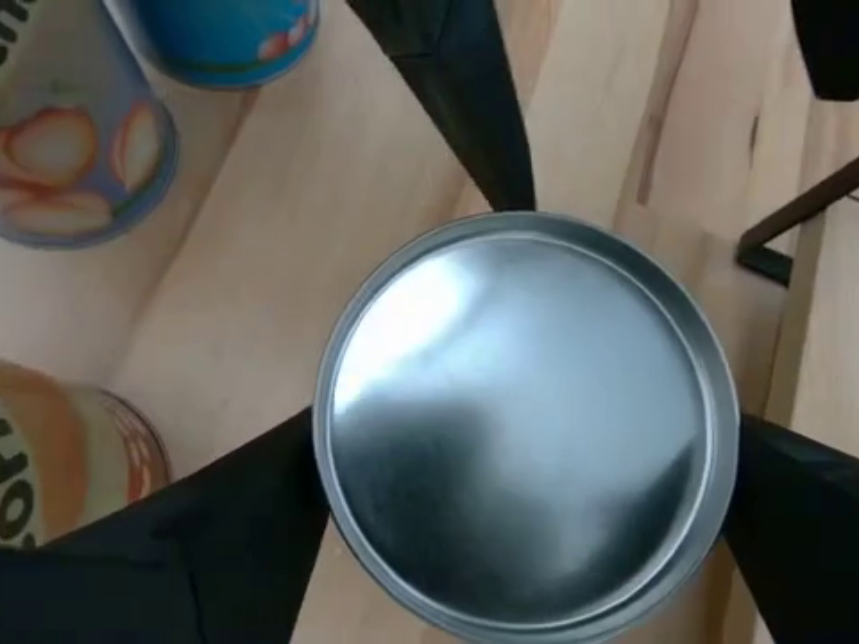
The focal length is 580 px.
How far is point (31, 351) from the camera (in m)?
0.17
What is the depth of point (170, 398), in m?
0.17
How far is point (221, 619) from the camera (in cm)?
6.5
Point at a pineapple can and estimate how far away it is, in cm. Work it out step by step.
Location: (528, 421)
Endpoints: (314, 427), (738, 427)
Span in the image = 738 − 314 = 424 px
True span ≈ 6.6 cm
Distance = focal length × true span / span in the image = 580 × 6.6 / 424 = 9.0 cm
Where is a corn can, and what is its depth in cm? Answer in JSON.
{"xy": [9, 483], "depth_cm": 9.0}
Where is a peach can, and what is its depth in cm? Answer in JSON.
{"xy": [27, 126], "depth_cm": 12.8}
